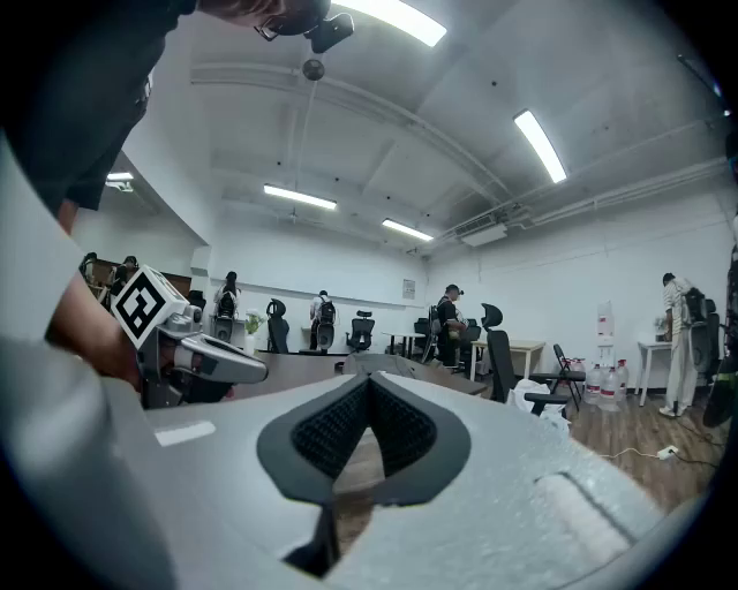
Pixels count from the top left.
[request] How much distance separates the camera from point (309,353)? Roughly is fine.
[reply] About 1.8 m.
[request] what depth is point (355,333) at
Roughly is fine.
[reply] About 3.6 m.
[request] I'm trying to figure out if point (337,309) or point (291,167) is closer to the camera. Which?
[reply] Point (291,167).
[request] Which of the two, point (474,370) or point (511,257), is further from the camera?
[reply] Point (511,257).
